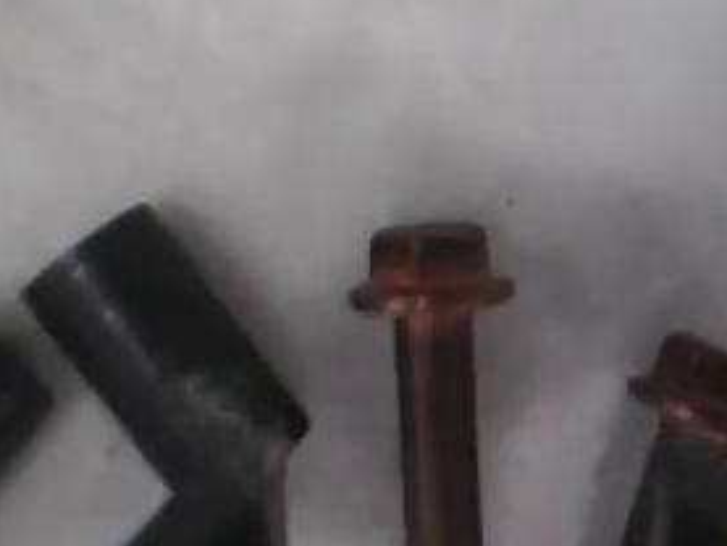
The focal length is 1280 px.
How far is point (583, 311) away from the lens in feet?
0.565

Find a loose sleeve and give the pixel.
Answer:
(148, 318)

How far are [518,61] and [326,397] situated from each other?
52mm

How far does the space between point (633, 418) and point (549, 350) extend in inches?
0.58

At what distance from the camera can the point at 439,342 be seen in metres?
0.157

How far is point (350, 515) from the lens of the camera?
6.70 inches

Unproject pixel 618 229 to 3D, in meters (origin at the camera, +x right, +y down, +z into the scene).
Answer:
(0.035, -0.006, 0.173)

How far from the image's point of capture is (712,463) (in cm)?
10.9

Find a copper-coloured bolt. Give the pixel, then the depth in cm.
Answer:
(436, 389), 15.9 cm

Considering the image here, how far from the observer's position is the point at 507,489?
172mm

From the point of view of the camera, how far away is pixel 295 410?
161mm

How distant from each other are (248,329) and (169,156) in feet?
0.081

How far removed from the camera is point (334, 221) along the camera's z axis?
169 millimetres

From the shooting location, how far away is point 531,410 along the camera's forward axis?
0.564 feet

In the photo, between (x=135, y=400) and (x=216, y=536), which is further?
(x=135, y=400)

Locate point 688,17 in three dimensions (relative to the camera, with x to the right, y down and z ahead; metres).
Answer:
(0.045, -0.035, 0.173)

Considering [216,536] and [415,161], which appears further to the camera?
[415,161]

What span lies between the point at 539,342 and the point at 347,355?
0.026 meters
